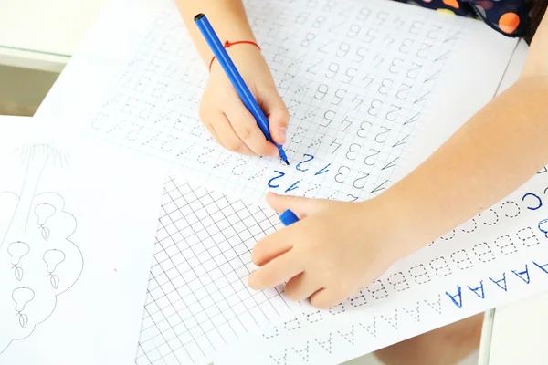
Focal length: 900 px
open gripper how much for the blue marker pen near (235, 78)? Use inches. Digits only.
0.3

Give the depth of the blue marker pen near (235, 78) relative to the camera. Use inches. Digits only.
26.7

